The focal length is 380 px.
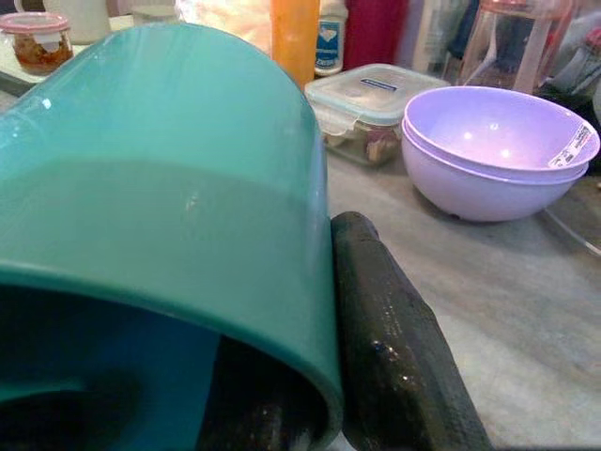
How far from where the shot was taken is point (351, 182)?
35.7cm

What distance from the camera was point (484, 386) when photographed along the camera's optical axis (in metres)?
0.20

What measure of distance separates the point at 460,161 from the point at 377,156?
120mm

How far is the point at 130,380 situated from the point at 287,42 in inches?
14.42

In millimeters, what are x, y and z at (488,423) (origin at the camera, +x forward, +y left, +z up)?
(188, -95, -100)

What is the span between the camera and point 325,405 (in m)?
0.06

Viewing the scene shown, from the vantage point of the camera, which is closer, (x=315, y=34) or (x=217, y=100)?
(x=217, y=100)

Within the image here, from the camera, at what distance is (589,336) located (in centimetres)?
23.0

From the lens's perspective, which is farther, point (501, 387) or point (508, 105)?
point (508, 105)

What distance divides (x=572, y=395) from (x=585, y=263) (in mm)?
123

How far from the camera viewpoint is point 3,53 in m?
0.55

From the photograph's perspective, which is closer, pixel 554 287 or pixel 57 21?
pixel 554 287

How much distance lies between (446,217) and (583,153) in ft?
0.34

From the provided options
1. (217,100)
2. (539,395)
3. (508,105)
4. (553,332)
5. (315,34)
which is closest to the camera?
(217,100)

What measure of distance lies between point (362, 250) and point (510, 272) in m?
0.25

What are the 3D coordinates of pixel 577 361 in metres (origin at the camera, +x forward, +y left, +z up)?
(0.217, -0.160, -0.079)

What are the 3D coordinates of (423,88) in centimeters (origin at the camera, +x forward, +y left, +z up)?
(39.1, -12.9, 14.1)

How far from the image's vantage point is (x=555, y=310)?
0.805ft

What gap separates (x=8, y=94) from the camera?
487 mm

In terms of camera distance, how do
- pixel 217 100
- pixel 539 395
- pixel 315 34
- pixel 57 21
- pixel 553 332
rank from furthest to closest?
pixel 57 21
pixel 315 34
pixel 553 332
pixel 539 395
pixel 217 100

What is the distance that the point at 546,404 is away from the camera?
0.20m

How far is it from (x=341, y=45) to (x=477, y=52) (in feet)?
0.80

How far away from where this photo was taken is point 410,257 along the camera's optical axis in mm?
279
